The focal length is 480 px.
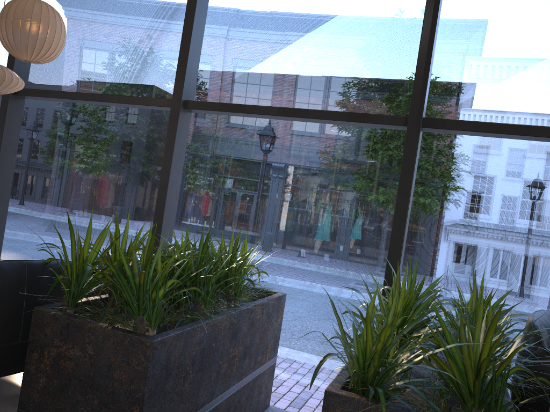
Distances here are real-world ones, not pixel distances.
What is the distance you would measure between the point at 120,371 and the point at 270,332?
1577mm

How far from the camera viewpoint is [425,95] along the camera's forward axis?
3515 mm

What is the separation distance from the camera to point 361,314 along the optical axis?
203cm

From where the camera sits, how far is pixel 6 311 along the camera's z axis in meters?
2.33

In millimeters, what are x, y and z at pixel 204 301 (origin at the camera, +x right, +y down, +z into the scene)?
(-404, 550, 2747)

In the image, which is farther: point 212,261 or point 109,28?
point 109,28

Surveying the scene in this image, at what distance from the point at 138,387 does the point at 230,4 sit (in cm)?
347

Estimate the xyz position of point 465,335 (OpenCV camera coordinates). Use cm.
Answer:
(79, 53, 197)

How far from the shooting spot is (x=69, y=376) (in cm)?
223

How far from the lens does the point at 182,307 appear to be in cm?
282

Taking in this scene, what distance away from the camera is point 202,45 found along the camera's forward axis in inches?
174

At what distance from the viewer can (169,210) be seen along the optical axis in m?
4.29

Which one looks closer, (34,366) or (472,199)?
(34,366)

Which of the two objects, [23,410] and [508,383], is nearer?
[508,383]

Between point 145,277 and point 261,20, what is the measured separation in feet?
9.48

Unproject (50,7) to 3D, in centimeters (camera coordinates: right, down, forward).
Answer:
(-169, -149, 358)

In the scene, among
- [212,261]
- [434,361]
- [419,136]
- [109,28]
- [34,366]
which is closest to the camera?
[434,361]

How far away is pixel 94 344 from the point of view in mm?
2187

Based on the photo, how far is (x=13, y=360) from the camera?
7.86 ft

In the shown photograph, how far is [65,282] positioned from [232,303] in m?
1.04

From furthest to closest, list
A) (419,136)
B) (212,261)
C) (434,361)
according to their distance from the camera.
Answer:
(419,136) > (212,261) > (434,361)

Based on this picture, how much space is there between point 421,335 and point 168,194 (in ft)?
8.94

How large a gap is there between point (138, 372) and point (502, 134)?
9.36 ft
